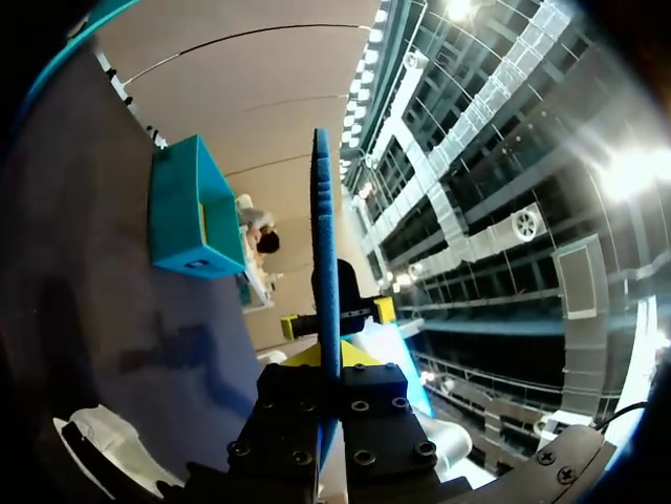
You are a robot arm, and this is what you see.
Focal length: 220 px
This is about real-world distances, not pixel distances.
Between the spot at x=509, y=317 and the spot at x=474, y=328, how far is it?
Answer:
around 0.94 m
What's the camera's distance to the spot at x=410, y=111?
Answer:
around 4.57 m
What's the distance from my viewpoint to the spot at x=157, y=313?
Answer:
around 0.33 m
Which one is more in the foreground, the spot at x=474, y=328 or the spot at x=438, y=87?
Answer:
the spot at x=438, y=87
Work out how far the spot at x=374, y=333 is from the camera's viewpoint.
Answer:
around 1.95 m
